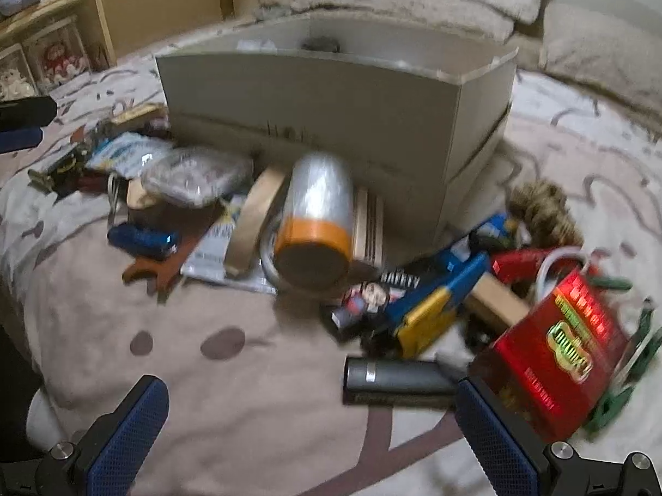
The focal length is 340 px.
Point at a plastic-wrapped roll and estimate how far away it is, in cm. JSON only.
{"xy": [314, 239], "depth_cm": 16.1}
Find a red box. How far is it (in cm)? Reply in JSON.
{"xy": [550, 367], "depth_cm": 11.1}
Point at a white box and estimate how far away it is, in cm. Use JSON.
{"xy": [411, 104], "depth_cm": 16.0}
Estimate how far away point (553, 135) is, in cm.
35.3
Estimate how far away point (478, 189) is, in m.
0.26
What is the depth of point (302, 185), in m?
0.19
